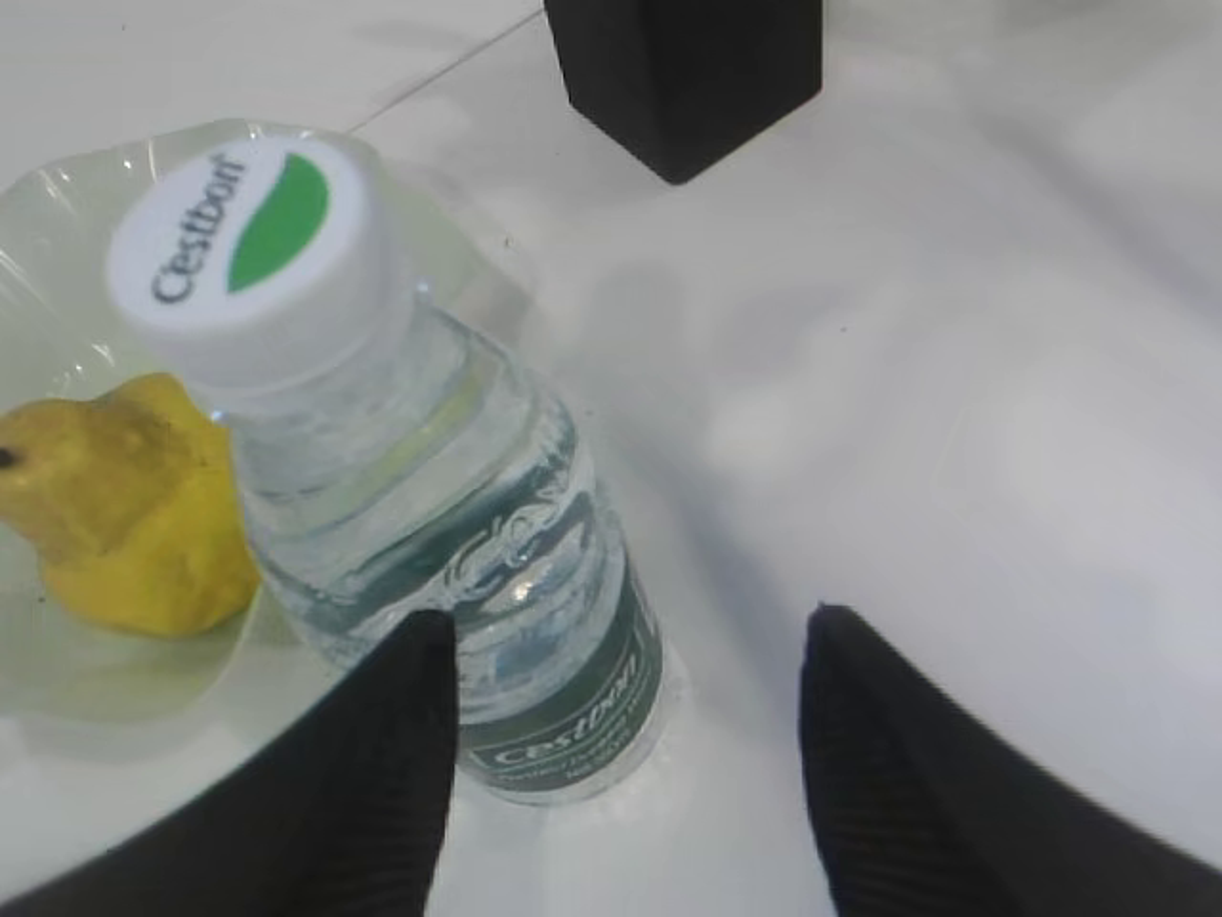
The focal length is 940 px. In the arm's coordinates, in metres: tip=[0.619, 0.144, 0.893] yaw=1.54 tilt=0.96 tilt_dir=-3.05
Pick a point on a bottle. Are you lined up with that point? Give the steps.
Bottle: pixel (417, 476)
Going straight down, the gripper lands at: (711, 850)
Error right in the image ≈ -0.028 m
Error up in the image ≈ 0.026 m
Image right, in the arm's axes = (cos(yaw), sin(yaw)) = (cos(1.54), sin(1.54)) = (0.031, 1.000)
Image up, in the arm's axes = (-sin(yaw), cos(yaw)) = (-1.000, 0.031)
Move = error right × image right + error up × image up = -0.028 × (0.031, 1.000) + 0.026 × (-1.000, 0.031) = (-0.027, -0.027) m
New position = tip + move = (0.619, 0.144) + (-0.027, -0.027) = (0.592, 0.117) m
Length of the move = √((-0.027)² + (-0.027)²) = 0.038 m
Lined up (within 0.02 m)? 0.038 ≥ 0.02, so no
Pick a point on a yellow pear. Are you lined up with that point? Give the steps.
Yellow pear: pixel (117, 482)
Going straight down, the gripper lands at: (711, 850)
Error right in the image ≈ -0.137 m
Error up in the image ≈ 0.076 m
Image right, in the arm's axes = (cos(yaw), sin(yaw)) = (cos(1.54), sin(1.54)) = (0.031, 1.000)
Image up, in the arm's axes = (-sin(yaw), cos(yaw)) = (-1.000, 0.031)
Move = error right × image right + error up × image up = -0.137 × (0.031, 1.000) + 0.076 × (-1.000, 0.031) = (-0.080, -0.135) m
New position = tip + move = (0.619, 0.144) + (-0.080, -0.135) = (0.539, 0.009) m
Length of the move = √((-0.080)² + (-0.135)²) = 0.157 m
Lined up (within 0.02 m)? 0.157 ≥ 0.02, so no
